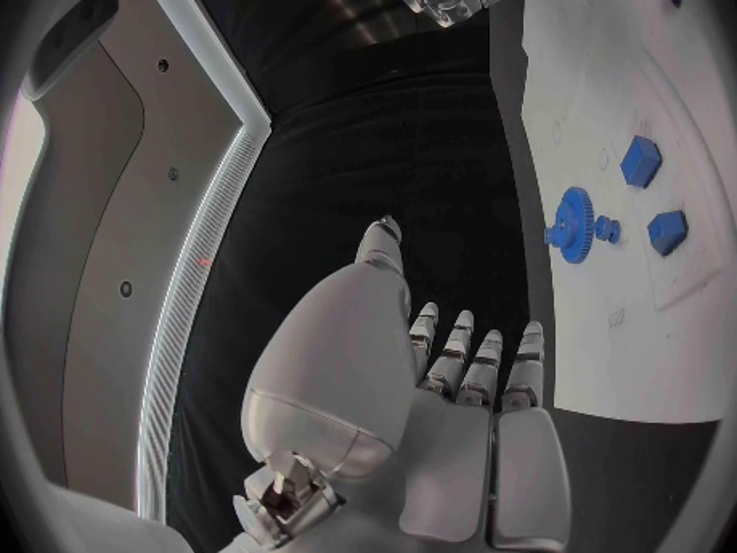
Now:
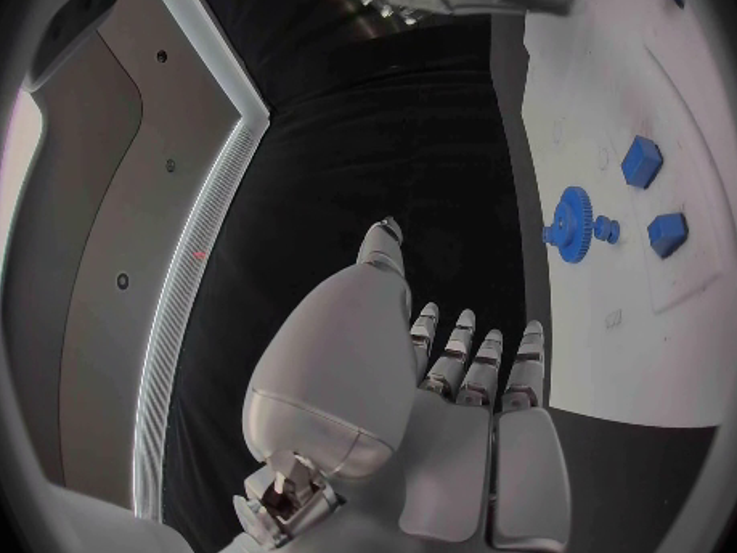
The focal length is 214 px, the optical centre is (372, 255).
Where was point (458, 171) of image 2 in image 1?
[459, 174]
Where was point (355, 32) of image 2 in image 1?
[355, 39]
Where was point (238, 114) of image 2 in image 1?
[240, 122]
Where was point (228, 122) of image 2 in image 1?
[230, 131]
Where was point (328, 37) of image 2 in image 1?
[328, 44]
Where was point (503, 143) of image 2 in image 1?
[504, 145]
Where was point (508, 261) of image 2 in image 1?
[510, 263]
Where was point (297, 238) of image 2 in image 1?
[300, 245]
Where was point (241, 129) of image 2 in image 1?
[243, 137]
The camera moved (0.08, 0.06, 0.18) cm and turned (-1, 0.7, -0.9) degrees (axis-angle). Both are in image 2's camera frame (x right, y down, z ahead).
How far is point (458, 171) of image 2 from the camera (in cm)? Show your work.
Match in image 1: (459, 174)
Lens distortion: too large to triangulate
Depth by eye: about 71.0 cm
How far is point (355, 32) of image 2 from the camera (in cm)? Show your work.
Match in image 1: (355, 39)
Lens distortion: small
Without the rotation = (355, 39) rotated by (1, -0.7, 0.9) degrees = (356, 31)
Disparity in x = 356 - 355 = 1 px, too small to triangulate
Depth by eye: about 95.4 cm
